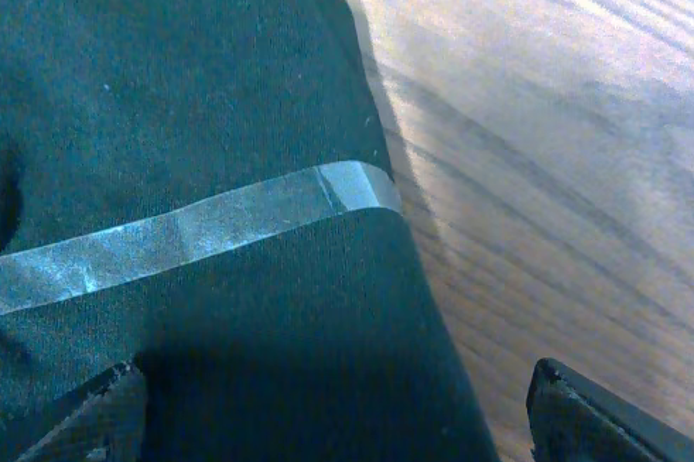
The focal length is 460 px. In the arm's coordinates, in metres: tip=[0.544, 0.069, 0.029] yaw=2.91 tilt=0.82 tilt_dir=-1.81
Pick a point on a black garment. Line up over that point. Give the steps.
Black garment: at (95, 95)
Going straight down, the gripper lands at: (322, 386)
Error right in the picture ≈ -0.054 m
Error up in the picture ≈ 0.063 m
Picture right, in the arm's axes = (cos(yaw), sin(yaw)) = (cos(2.91), sin(2.91)) = (-0.973, 0.230)
Picture up, in the arm's axes = (-sin(yaw), cos(yaw)) = (-0.230, -0.973)
Move = error right × picture right + error up × picture up = -0.054 × (-0.973, 0.230) + 0.063 × (-0.230, -0.973) = (0.038, -0.074) m
New position = tip + move = (0.544, 0.069) + (0.038, -0.074) = (0.582, -0.005) m
Length of the move = √(0.038² + (-0.074)²) = 0.083 m
Lined up before moving (within 0.02 m)? 0.083 ≥ 0.02, so no
